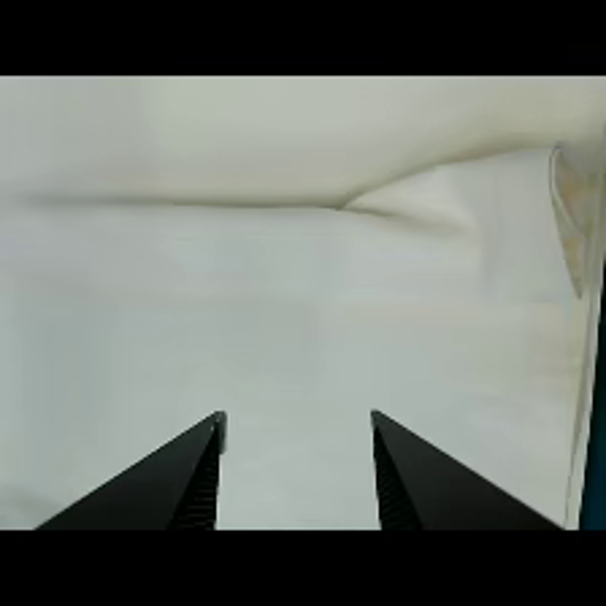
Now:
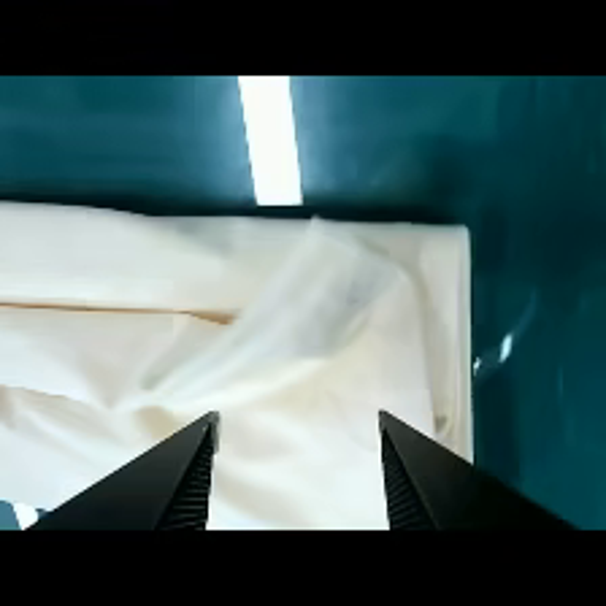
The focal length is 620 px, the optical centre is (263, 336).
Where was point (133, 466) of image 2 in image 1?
on the gripper
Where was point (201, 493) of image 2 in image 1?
on the gripper
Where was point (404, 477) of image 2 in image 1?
on the gripper
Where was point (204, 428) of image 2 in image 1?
on the gripper
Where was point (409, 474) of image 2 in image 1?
on the gripper
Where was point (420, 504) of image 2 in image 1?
on the gripper
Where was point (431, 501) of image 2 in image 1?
on the gripper
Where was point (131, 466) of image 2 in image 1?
on the gripper
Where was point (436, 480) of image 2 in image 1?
on the gripper
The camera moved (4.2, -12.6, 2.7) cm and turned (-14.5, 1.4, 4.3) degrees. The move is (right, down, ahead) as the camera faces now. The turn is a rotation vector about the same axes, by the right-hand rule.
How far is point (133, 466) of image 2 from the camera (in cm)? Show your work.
Match in image 1: it moves with the camera, so can't triangulate
Depth ≈ 13.1 cm
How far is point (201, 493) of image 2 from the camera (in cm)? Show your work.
Match in image 1: it moves with the camera, so can't triangulate
Depth ≈ 15.2 cm
